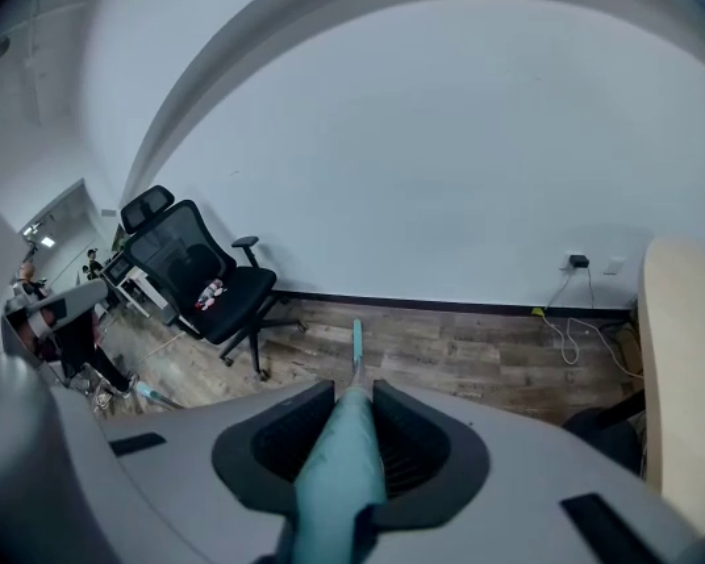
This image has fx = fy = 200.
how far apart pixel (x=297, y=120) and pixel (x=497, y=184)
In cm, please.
76.2 centimeters
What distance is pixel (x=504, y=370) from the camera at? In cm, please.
73.5 centimeters
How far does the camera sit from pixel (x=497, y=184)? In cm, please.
54.6 centimeters
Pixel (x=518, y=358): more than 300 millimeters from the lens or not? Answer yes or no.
yes
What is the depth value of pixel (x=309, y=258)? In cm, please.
116.6 centimeters
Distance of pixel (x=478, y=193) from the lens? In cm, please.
59.7 centimeters
